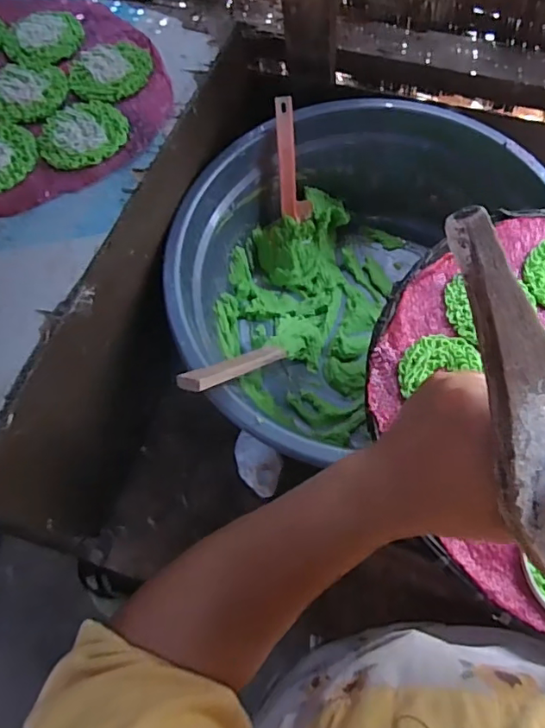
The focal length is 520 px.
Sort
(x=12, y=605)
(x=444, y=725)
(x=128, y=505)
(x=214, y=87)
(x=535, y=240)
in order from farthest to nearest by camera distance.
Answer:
(x=12, y=605)
(x=128, y=505)
(x=214, y=87)
(x=535, y=240)
(x=444, y=725)

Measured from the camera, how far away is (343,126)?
1.907 feet

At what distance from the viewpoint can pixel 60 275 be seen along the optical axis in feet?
1.442

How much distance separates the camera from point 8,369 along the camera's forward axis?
1.352 ft

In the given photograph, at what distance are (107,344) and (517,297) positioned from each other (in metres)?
0.397

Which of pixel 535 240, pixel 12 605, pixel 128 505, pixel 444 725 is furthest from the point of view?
pixel 12 605

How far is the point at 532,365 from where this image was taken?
20.8 centimetres

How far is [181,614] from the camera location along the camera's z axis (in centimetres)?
29.8

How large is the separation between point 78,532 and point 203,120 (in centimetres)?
43.3

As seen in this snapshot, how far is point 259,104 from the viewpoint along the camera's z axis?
24.60 inches

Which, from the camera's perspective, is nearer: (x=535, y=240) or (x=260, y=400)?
(x=535, y=240)

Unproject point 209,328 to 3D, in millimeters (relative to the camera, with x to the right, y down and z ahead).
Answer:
(-61, -41, 549)

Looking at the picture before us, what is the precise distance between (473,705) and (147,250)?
16.71 inches

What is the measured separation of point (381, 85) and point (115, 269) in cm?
54.7

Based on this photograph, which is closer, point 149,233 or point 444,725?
point 444,725

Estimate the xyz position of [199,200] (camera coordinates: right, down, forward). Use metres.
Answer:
(-0.072, -0.170, 0.531)

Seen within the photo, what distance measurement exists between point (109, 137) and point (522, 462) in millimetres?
449

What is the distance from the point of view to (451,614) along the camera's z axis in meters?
0.517

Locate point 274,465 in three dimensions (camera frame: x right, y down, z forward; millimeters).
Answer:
(8, 106, 600)

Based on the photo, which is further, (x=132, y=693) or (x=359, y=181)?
(x=359, y=181)

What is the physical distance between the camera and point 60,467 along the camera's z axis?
49.6cm

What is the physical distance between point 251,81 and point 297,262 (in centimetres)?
22.6

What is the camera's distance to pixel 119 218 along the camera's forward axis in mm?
458
